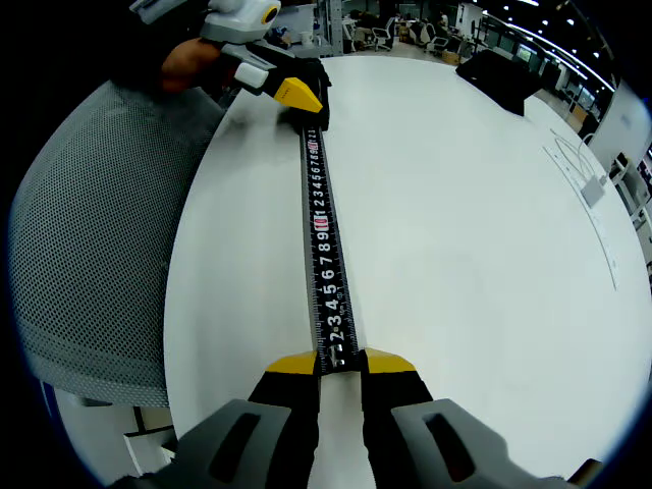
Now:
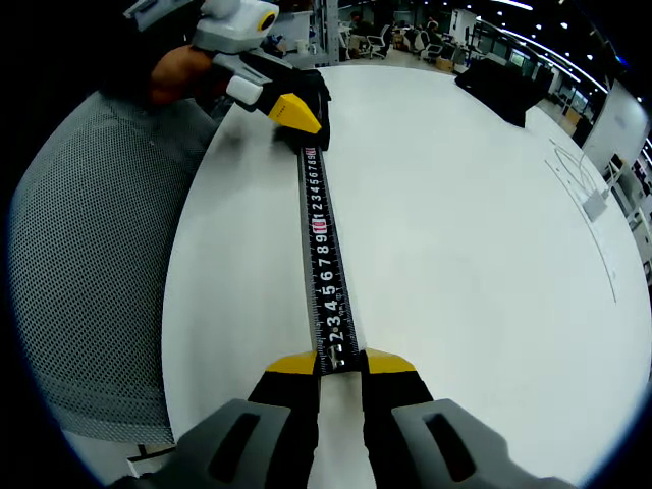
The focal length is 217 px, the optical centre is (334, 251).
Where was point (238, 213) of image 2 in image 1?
[243, 188]
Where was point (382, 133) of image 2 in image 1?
[382, 118]
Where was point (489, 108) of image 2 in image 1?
[490, 98]
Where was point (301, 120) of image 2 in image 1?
[303, 101]
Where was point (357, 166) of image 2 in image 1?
[356, 146]
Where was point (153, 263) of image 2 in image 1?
[159, 238]
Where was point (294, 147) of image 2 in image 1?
[297, 128]
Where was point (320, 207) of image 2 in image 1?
[319, 180]
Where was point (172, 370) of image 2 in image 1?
[172, 337]
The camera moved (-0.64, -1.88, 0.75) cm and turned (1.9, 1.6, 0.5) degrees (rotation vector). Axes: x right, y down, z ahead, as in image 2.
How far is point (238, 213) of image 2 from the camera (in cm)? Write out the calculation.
Same point in image 1: (243, 188)
Lens distortion: too large to triangulate
Estimated depth ~ 18.4 cm
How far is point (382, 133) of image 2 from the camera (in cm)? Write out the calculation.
Same point in image 1: (382, 118)
Lens distortion: too large to triangulate
Estimated depth ~ 23.6 cm
